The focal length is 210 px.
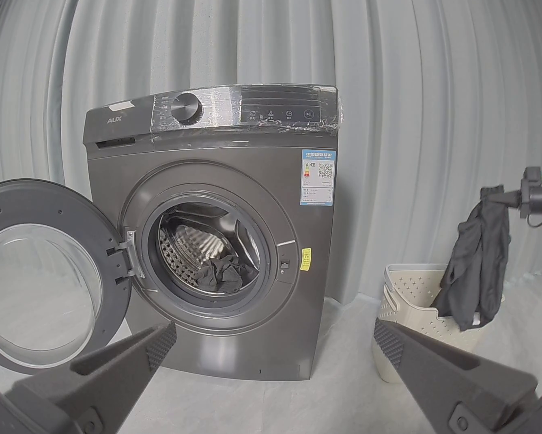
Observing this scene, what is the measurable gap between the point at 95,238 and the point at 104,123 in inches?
10.49

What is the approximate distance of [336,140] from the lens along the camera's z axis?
1.285ft

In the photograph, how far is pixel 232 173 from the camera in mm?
422

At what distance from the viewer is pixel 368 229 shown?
3.074ft

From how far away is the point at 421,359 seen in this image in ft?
0.194

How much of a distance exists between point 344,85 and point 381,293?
3.311 ft

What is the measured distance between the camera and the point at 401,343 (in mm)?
73

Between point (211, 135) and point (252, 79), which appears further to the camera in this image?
point (252, 79)

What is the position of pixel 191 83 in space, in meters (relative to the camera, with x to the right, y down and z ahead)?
(-0.359, -0.605, 0.823)

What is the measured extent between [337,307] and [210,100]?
40.31 inches

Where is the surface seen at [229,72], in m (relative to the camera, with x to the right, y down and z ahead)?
(-0.179, -0.628, 0.798)

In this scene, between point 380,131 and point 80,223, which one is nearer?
point 80,223

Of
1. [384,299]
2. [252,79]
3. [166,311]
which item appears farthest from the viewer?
[252,79]

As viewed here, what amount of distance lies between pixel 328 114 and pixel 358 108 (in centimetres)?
51.3

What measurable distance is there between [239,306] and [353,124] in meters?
0.785

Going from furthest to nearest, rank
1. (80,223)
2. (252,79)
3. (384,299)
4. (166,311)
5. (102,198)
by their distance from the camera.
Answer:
(252,79), (384,299), (166,311), (102,198), (80,223)

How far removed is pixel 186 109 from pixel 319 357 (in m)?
0.890

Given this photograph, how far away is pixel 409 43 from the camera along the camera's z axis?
0.634 meters

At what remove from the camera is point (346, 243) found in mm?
919

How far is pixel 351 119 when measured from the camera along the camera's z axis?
2.576 feet

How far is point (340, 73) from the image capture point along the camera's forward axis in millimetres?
755

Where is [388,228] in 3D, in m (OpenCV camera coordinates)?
(0.547, 0.053, 0.905)

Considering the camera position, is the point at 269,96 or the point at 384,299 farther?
the point at 384,299
